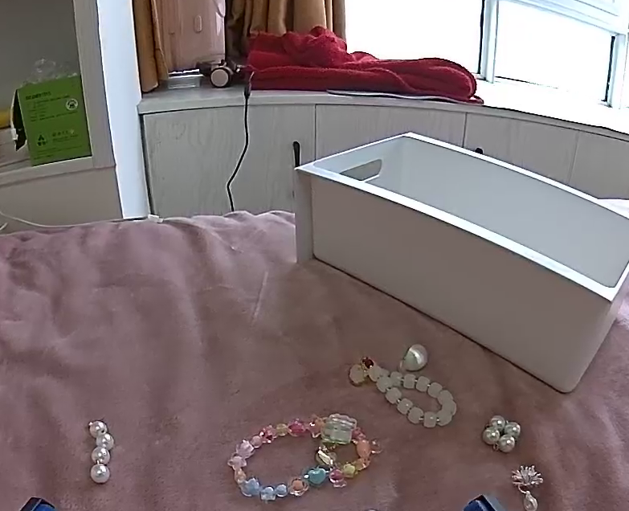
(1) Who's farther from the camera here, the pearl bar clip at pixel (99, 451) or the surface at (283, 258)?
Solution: The surface at (283, 258).
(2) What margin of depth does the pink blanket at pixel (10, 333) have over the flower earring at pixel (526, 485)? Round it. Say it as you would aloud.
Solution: Twelve centimetres.
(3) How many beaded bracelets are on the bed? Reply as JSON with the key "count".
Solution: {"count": 2}
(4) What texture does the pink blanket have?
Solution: Soft, plush and slightly wrinkled
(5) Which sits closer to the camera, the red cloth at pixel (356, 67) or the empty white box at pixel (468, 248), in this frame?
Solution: The empty white box.
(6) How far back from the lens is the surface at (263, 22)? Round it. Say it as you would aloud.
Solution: One hundred twenty-two centimetres.
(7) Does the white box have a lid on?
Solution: No, the white box is open at the top.
